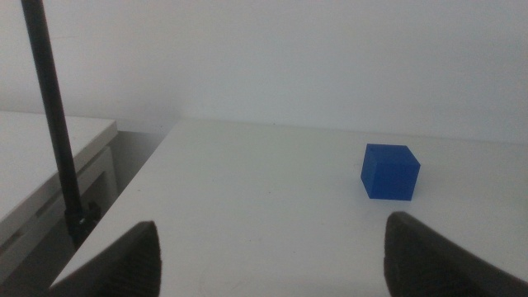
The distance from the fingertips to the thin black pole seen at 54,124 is 41cm.
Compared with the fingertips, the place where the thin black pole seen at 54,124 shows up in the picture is higher.
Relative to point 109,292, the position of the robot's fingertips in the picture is higher.
